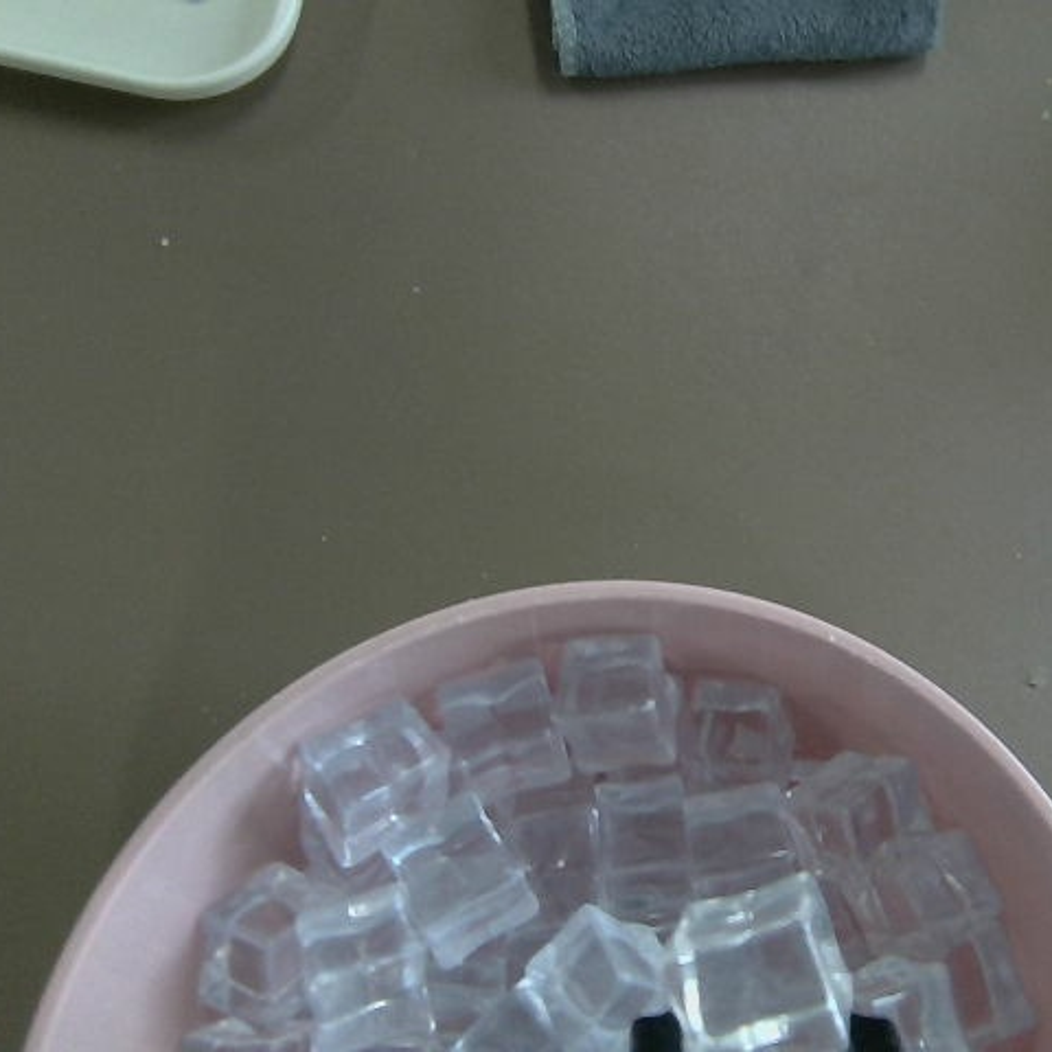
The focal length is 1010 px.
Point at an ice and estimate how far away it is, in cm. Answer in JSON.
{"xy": [763, 980], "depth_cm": 17.8}
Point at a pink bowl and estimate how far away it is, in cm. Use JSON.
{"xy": [126, 976], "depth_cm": 18.3}
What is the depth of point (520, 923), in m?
0.212
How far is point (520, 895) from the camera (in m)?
0.211
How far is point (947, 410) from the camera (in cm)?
30.9
